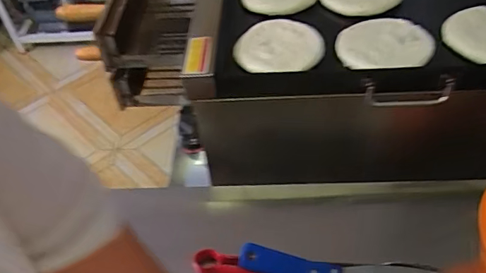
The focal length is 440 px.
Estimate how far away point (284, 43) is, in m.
0.638
